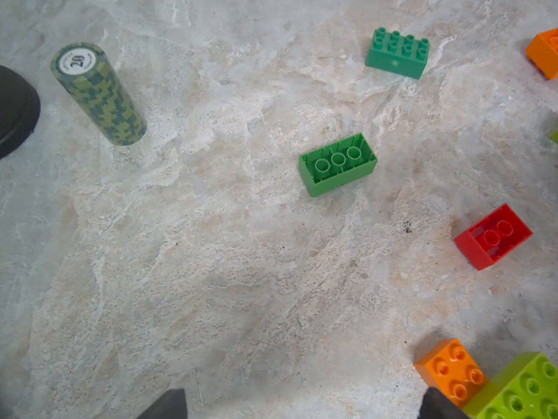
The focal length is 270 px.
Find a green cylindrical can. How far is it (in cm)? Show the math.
Position in the image: (99, 94)
Edges: (82, 109), (118, 79)
Span in the image = √((118 - 82)² + (109 - 79)²) = 47 px
Real span ≈ 3.7 cm
Distance from the camera = focal length · real span / span in the image = 270 · 3.7 / 47 = 21.3 cm
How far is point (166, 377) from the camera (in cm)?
19.3
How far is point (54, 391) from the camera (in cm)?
18.7
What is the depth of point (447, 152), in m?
0.273
